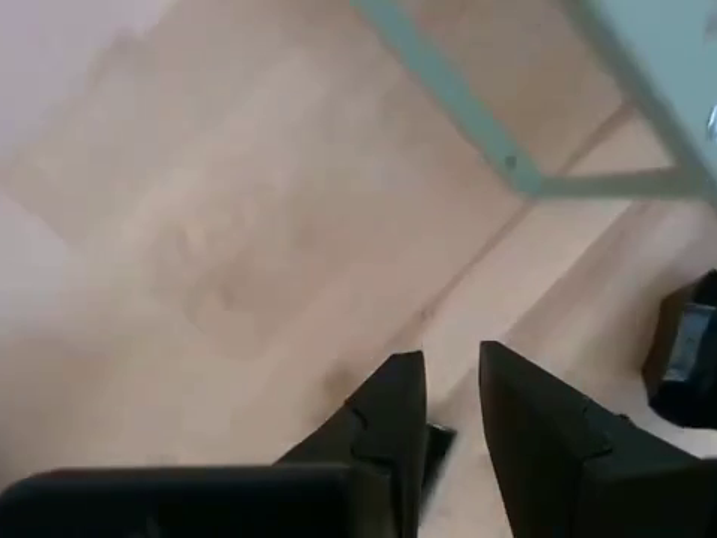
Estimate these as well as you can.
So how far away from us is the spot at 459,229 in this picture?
261mm
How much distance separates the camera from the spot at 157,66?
233mm
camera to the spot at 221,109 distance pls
239mm
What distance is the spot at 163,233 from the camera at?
244mm
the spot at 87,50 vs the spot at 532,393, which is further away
the spot at 87,50
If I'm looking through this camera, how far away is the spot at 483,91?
253mm
